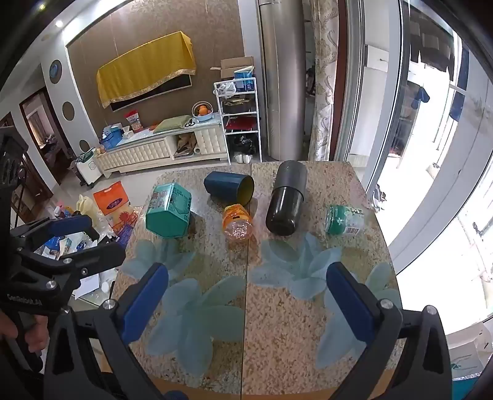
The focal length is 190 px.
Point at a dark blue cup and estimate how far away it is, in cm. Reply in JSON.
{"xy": [230, 188], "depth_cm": 43.1}
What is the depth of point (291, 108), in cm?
135.2
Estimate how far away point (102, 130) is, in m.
1.81
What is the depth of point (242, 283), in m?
0.35
